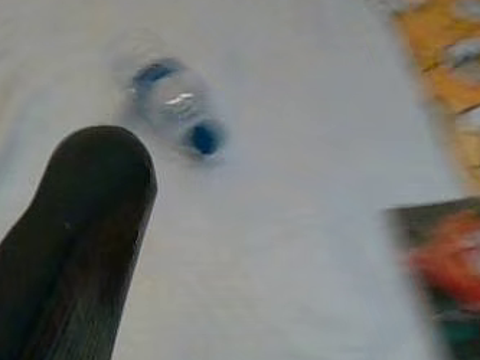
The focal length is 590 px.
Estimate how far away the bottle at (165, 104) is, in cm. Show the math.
Real span ≈ 6.4 cm
Opposite edges: (148, 122), (195, 75)
Span in the image = √((195 - 148)² + (122 - 75)²) = 66 px
Depth = focal length · real span / span in the image = 590 · 6.4 / 66 = 57.2 cm
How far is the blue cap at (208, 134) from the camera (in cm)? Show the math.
Real span ≈ 3.0 cm
Opposite edges: (193, 150), (218, 126)
Span in the image = √((218 - 193)² + (150 - 126)²) = 35 px
Depth = focal length · real span / span in the image = 590 · 3.0 / 35 = 50.6 cm
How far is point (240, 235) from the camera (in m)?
0.440
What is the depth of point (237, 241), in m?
0.433
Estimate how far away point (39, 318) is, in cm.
6.1
